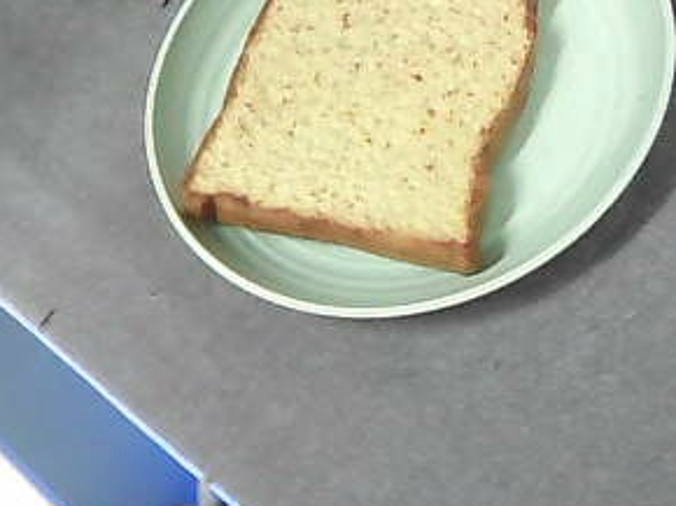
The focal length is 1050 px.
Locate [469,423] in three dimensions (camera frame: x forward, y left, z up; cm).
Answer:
(36.9, -4.5, -5.9)

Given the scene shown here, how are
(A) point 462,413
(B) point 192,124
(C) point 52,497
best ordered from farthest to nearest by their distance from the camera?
(B) point 192,124 > (C) point 52,497 > (A) point 462,413

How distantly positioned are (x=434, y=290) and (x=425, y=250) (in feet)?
0.051

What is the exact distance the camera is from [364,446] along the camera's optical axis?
0.375 metres

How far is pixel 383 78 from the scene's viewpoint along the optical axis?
16.19 inches

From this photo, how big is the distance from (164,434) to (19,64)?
206 mm

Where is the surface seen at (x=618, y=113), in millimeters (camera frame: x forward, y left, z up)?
(401, -100, 50)

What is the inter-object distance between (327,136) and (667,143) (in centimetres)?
12.0

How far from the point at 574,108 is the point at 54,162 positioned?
221 millimetres

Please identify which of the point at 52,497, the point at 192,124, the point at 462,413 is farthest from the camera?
the point at 192,124

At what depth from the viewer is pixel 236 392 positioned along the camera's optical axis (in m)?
0.397

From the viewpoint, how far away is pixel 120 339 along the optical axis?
41.9 cm

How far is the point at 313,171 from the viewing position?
0.399m

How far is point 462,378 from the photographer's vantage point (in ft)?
1.236

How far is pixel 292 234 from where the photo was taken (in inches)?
15.89

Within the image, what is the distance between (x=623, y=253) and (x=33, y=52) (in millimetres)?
285

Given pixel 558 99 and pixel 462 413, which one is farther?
pixel 558 99

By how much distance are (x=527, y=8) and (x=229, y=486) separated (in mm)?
210

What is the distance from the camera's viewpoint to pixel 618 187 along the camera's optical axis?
1.246 feet

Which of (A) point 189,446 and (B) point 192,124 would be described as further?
(B) point 192,124

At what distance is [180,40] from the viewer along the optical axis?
18.05 inches

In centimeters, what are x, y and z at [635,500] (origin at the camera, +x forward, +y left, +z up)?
(34.6, -9.4, -7.9)
